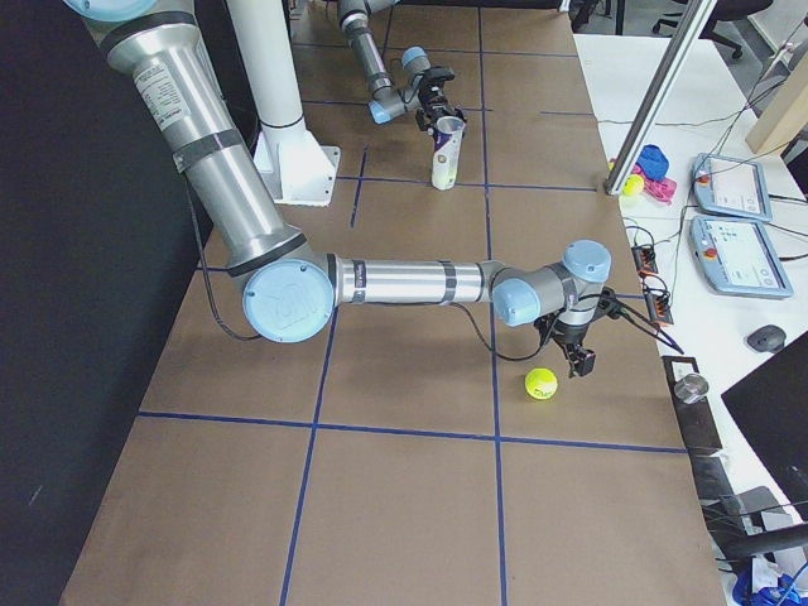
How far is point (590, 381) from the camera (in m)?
1.08
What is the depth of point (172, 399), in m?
1.06
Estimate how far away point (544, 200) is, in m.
1.43
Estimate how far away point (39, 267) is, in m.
0.82
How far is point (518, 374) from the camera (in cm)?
109.5
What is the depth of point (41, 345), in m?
0.84
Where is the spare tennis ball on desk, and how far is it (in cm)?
(634, 186), 154.8 cm
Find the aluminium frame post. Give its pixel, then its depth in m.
(688, 28), 1.029 m
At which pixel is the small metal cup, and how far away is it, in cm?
(689, 388), 108.3 cm
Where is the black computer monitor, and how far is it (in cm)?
(770, 404), 88.1 cm
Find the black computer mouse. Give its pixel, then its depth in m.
(766, 338), 1.233 m
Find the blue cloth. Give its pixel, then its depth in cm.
(652, 159), 167.9 cm
